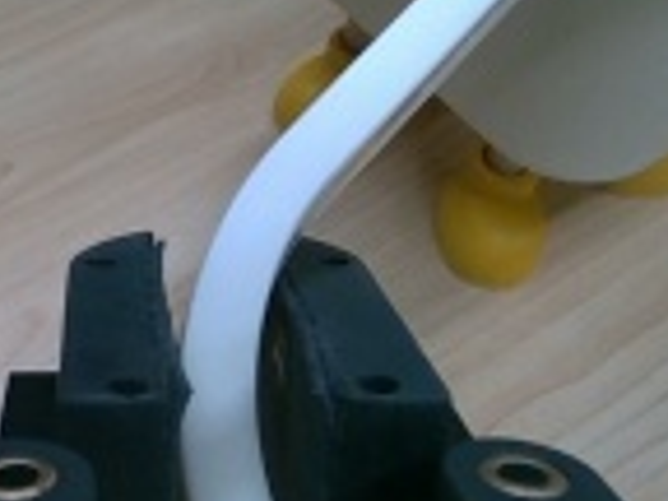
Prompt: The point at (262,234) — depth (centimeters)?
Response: 9.6 cm

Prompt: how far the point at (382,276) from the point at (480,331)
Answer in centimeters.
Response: 3.6 cm

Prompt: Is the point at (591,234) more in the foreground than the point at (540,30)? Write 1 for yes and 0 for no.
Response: 0

